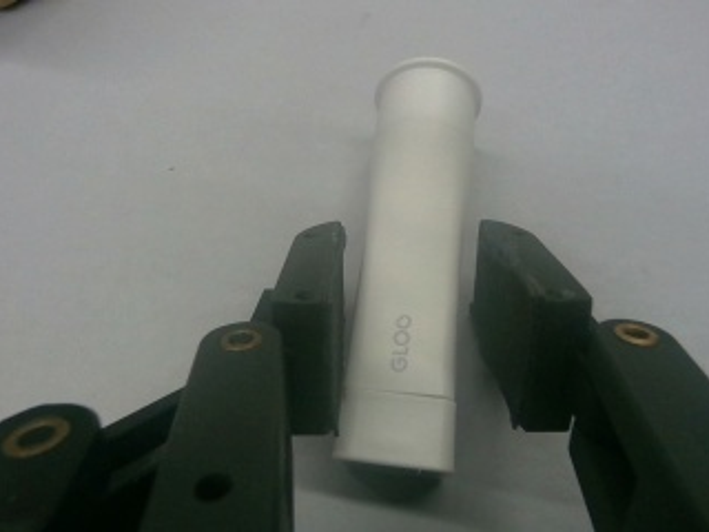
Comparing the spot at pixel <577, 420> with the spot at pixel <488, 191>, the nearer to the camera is the spot at pixel <577, 420>.
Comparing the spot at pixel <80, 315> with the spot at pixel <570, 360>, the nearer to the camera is the spot at pixel <570, 360>.
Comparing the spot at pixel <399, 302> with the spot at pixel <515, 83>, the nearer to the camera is the spot at pixel <399, 302>.
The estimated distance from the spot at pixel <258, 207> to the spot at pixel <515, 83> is 0.08 meters.
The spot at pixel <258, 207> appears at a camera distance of 0.12 meters.
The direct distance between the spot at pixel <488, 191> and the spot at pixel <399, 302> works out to 0.05 meters.
